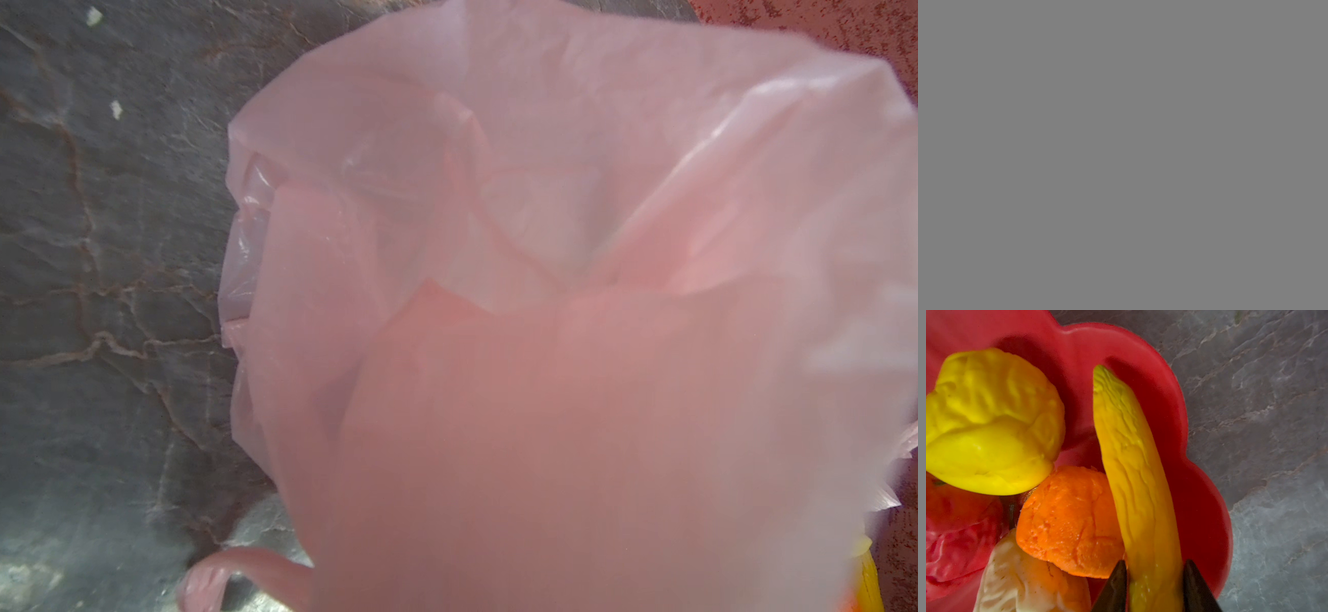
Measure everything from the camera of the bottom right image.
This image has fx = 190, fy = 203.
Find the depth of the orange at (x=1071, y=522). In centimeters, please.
roughly 9.7cm
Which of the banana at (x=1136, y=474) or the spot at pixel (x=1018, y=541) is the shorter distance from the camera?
the banana at (x=1136, y=474)
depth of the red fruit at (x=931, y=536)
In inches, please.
roughly 4.3in
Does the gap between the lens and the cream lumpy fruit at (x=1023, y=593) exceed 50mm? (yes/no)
yes
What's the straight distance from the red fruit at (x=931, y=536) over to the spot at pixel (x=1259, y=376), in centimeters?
roughly 21.4cm
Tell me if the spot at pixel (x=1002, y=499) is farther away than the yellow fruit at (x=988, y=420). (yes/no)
yes
